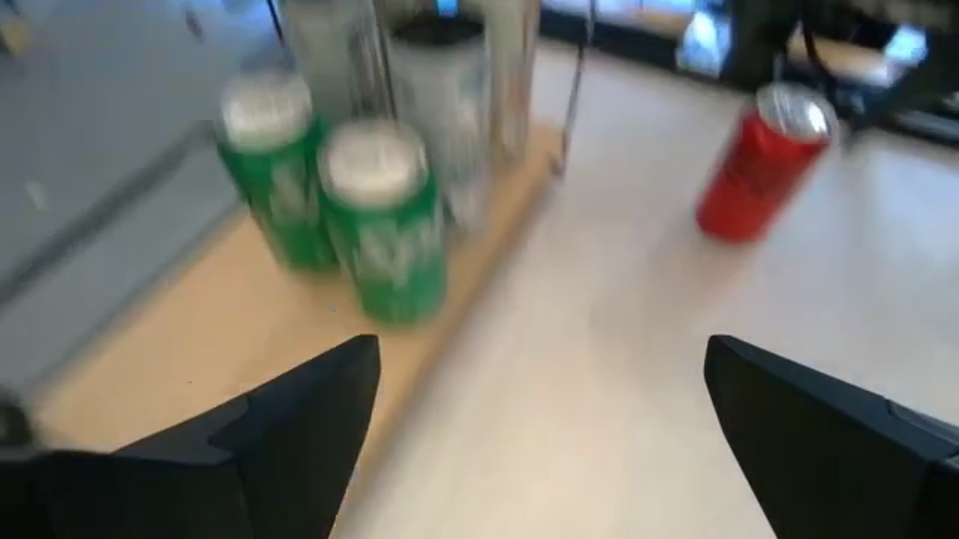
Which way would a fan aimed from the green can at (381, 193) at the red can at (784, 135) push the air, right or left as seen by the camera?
right
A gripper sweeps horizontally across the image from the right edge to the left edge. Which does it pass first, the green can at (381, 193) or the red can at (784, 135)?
the red can
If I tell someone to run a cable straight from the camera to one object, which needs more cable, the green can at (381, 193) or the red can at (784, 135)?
the red can
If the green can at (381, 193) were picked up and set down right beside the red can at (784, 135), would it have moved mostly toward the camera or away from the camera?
away from the camera
